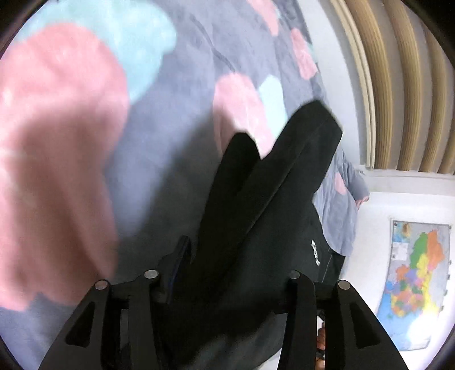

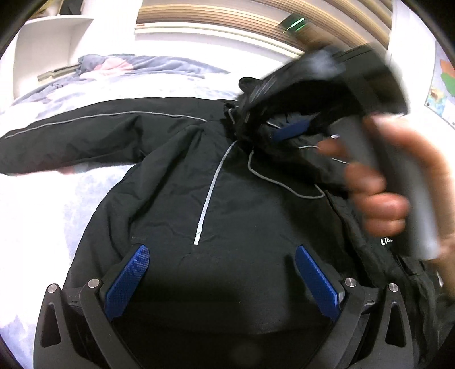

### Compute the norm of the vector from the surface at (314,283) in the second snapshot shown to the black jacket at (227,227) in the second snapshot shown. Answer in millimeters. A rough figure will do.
approx 80 millimeters

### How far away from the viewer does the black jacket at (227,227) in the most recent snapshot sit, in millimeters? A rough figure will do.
Looks like 140 millimeters.

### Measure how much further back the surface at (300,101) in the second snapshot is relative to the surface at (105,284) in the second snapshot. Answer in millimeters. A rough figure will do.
The surface at (300,101) in the second snapshot is farther by 29 millimeters.

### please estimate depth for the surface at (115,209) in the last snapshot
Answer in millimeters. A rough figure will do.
The depth is 116 millimeters.

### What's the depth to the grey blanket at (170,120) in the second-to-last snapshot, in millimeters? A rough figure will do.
I'd estimate 153 millimeters.

